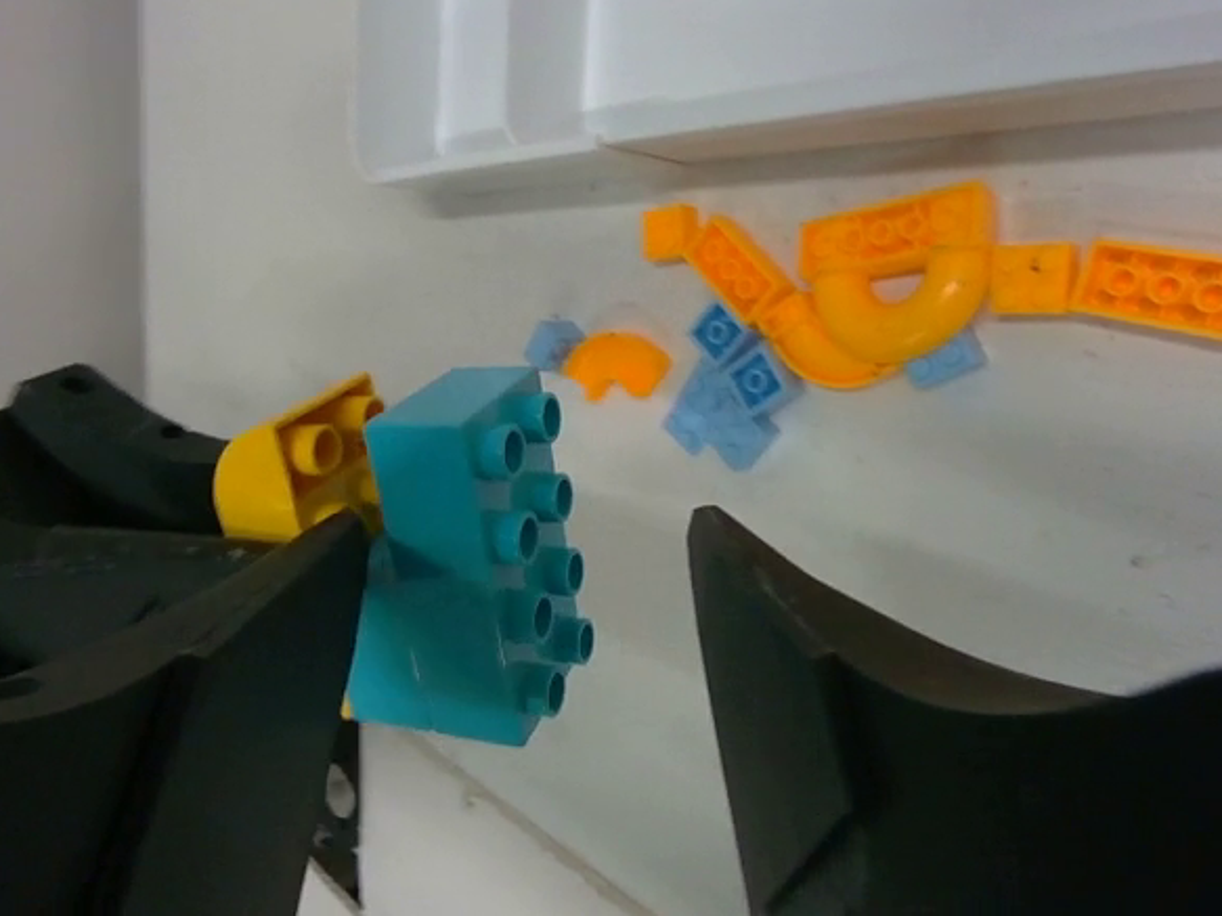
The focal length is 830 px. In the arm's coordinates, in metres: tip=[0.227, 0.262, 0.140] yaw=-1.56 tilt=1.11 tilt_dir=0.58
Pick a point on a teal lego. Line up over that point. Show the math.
Teal lego: pixel (474, 631)
Spot straight below the gripper: (526, 525)
Offset right in the picture ≈ -0.004 m
Offset up in the picture ≈ -0.018 m
Picture right, in the arm's axes = (cos(yaw), sin(yaw)) = (cos(-1.56), sin(-1.56)) = (0.011, -1.000)
Picture up, in the arm's axes = (-sin(yaw), cos(yaw)) = (1.000, 0.011)
Move = offset right × picture right + offset up × picture up = -0.004 × (0.011, -1.000) + (-0.018) × (1.000, 0.011) = (-0.018, 0.004) m
Target = tip + move = (0.227, 0.262) + (-0.018, 0.004) = (0.209, 0.266) m
Distance to move = √((-0.018)² + 0.004²) = 0.018 m
Lined up before moving (within 0.02 m)? 0.018 < 0.02, so yes
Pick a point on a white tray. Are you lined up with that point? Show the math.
White tray: pixel (543, 45)
Spot straight below the gripper: (526, 525)
Offset right in the picture ≈ -0.088 m (measured parallel to the ground, though from here the point appears right of the landing spot)
Offset up in the picture ≈ 0.138 m
Picture right, in the arm's axes = (cos(yaw), sin(yaw)) = (cos(-1.56), sin(-1.56)) = (0.011, -1.000)
Picture up, in the arm's axes = (-sin(yaw), cos(yaw)) = (1.000, 0.011)
Move = offset right × picture right + offset up × picture up = -0.088 × (0.011, -1.000) + 0.138 × (1.000, 0.011) = (0.137, 0.090) m
Target = tip + move = (0.227, 0.262) + (0.137, 0.090) = (0.364, 0.352) m
Distance to move = √(0.137² + 0.090²) = 0.164 m
Lined up (within 0.02 m)? 0.164 ≥ 0.02, so no
